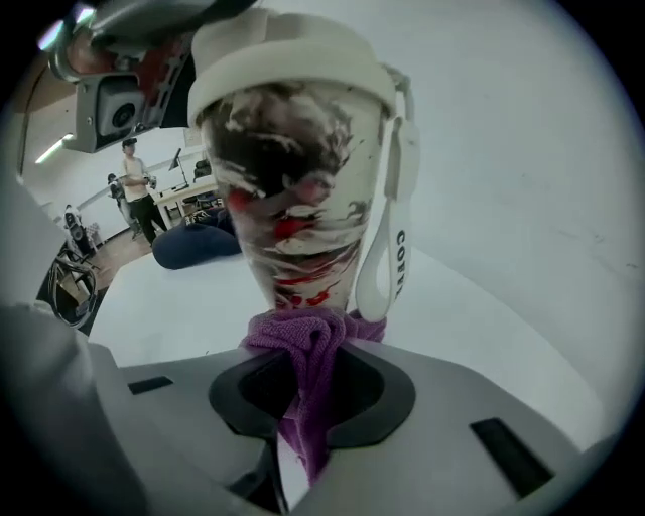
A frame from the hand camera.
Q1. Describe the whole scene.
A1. A gripper holds a bunched purple cloth in front of a clear cup with a pale lid and a strap, its sides streaked with dark, white and red. The cup is on a white table beside a white wall. In the background on the left, a person in a cap stands in a room with a desk and some equipment.

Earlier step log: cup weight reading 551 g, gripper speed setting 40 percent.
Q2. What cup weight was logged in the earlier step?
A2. The logged cup weight was 551 g.

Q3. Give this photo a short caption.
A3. Gripper holding purple cloth by a cup

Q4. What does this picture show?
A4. It shows a gripper with a purple cloth between its jaws, close to a lidded cup with streaky dark, white and red contents or patterning.

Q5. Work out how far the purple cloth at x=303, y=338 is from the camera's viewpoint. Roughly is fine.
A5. Roughly 84 mm.

